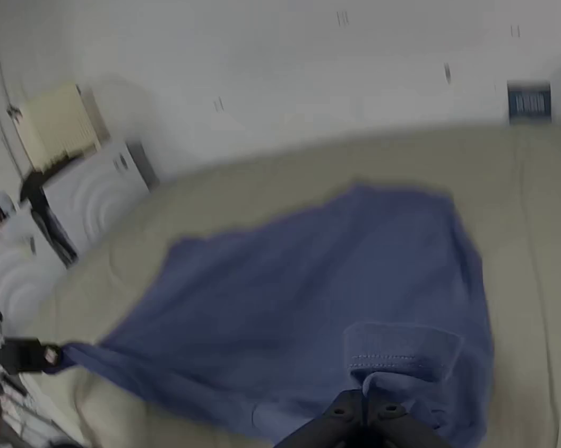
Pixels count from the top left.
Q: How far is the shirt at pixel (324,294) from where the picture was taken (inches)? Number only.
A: 15.3
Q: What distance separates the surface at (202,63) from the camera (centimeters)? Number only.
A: 126.8
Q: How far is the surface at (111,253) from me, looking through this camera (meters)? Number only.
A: 0.946
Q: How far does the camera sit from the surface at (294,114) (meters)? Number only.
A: 1.244
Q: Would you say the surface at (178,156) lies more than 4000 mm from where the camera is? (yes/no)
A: No.
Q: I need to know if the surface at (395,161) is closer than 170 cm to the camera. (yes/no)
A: Yes.
